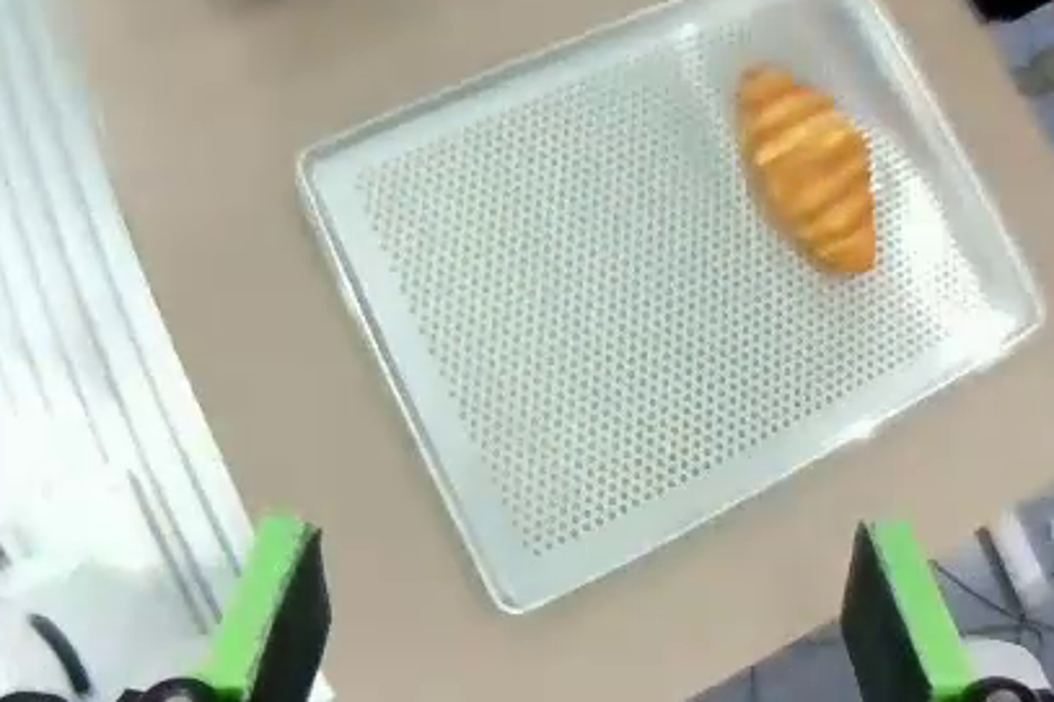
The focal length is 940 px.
Prompt: In a list sorted by decreasing x-coordinate, would an object exactly at the image centre come before or after the bread at (806,154)?
Response: after

Prompt: If the perforated metal tray at (612,353) rested centered on top of the bread at (806,154), would it hide the bread at (806,154) from a camera looking straight down?
Response: yes

